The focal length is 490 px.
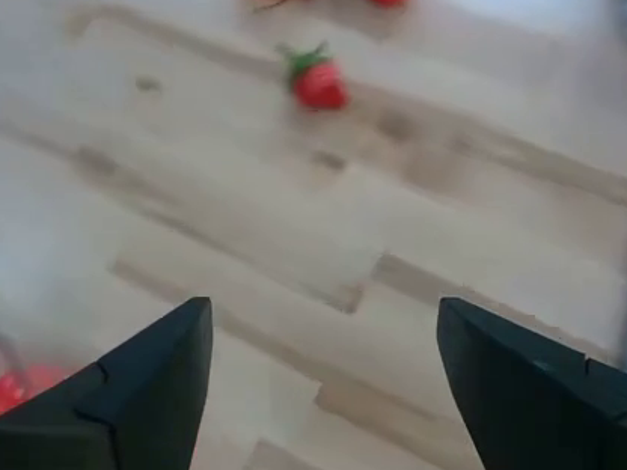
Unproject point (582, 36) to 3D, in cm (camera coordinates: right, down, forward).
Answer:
(17.6, -13.0, 32.6)

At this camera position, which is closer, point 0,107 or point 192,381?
point 192,381

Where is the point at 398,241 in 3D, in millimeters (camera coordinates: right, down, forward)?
(52, 4, 306)

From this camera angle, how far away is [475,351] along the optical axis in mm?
91

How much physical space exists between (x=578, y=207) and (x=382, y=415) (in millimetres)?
171

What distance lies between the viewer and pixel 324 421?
0.285 meters

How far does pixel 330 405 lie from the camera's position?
0.942 ft

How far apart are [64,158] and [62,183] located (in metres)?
0.018

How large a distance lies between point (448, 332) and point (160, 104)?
295 millimetres

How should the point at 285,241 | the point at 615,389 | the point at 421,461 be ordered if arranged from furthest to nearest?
the point at 285,241 → the point at 421,461 → the point at 615,389

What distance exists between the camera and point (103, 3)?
363 mm

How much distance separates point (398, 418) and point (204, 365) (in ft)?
0.705

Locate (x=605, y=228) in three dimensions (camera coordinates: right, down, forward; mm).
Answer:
(173, -4, 298)

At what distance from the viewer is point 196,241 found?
316 mm

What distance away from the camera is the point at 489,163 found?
1.025 ft

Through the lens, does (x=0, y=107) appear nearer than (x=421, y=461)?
No

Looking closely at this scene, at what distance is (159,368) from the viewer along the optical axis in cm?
7.0

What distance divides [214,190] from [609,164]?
0.810 ft

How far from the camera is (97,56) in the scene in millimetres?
353

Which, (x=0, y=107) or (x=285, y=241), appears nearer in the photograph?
(x=285, y=241)

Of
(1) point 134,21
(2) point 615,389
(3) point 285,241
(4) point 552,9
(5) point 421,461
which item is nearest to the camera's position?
(2) point 615,389

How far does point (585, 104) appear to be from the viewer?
31.6cm

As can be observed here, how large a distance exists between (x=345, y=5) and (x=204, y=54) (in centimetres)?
10.6
